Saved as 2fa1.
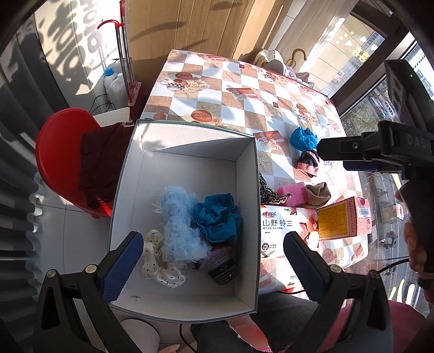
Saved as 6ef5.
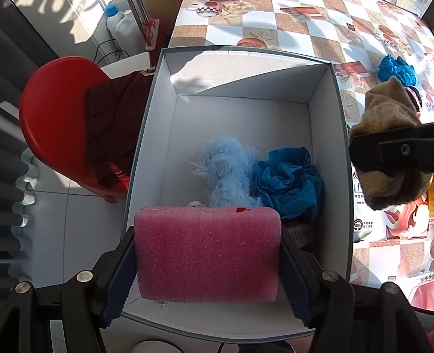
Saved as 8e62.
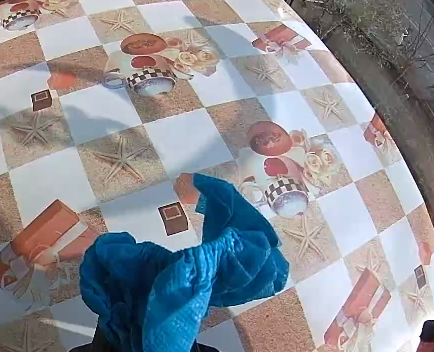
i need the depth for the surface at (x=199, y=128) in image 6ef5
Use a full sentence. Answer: The camera is 31.4 centimeters from the surface at (x=199, y=128) in image 6ef5.
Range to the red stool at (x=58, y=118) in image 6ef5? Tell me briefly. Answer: Around 46.1 centimeters.
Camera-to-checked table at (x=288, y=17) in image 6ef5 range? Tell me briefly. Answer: About 37.5 centimeters from the camera.
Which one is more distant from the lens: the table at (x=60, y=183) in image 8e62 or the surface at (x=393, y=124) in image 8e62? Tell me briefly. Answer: The surface at (x=393, y=124) in image 8e62, it's more distant.
